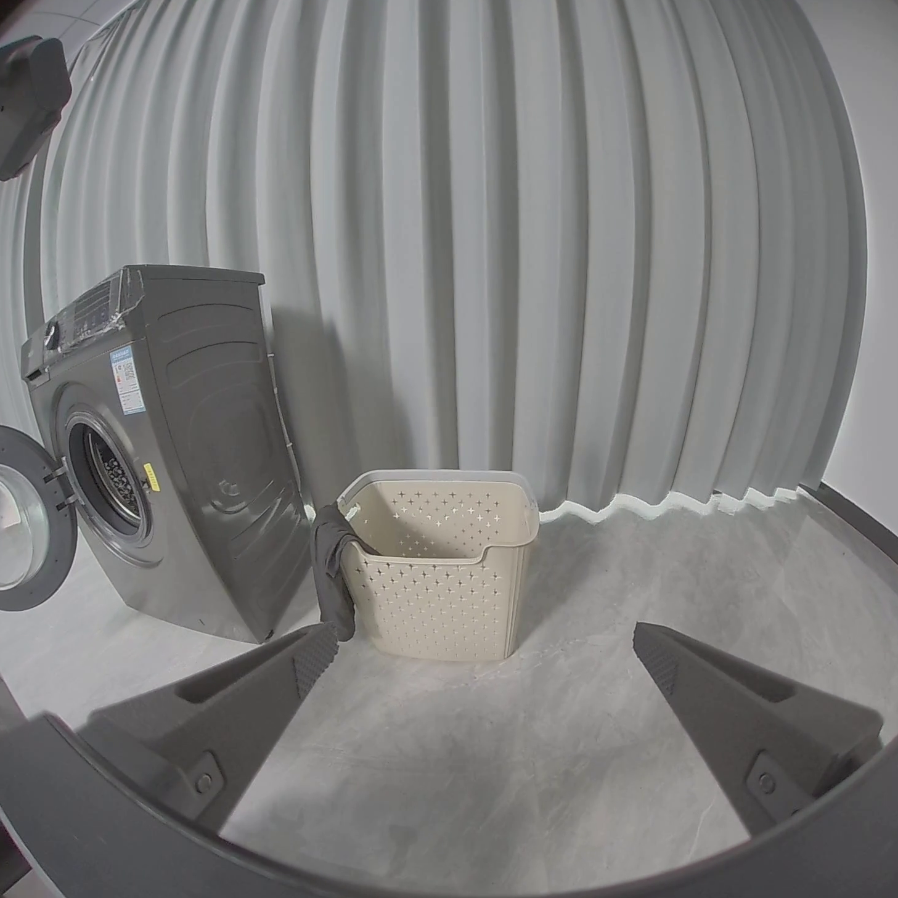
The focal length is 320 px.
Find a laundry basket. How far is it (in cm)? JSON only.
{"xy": [440, 598], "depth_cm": 54.9}
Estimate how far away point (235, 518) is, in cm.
59.1
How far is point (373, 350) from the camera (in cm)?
91.6
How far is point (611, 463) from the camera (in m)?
1.064
